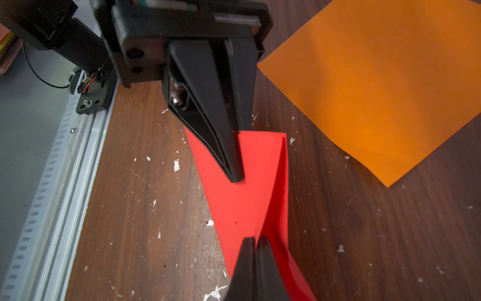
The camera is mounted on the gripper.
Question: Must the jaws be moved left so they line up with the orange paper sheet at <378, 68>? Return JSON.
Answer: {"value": false}

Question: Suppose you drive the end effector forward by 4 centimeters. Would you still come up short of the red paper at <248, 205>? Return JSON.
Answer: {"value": false}

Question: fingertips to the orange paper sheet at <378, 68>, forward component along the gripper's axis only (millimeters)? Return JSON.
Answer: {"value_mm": 132}

